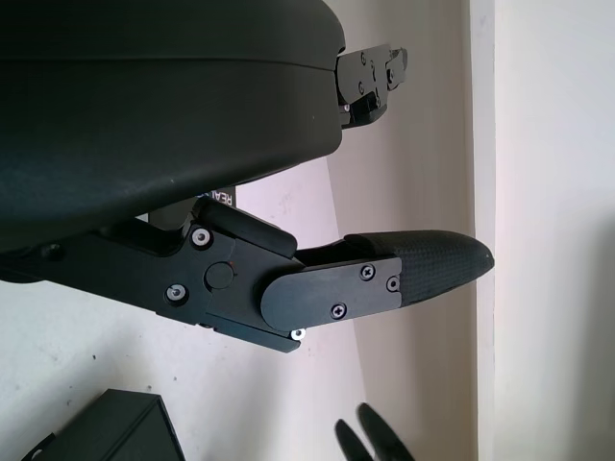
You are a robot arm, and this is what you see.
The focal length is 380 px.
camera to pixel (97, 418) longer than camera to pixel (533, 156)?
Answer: no
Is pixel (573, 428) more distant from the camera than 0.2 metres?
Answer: yes
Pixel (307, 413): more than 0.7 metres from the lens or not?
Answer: no
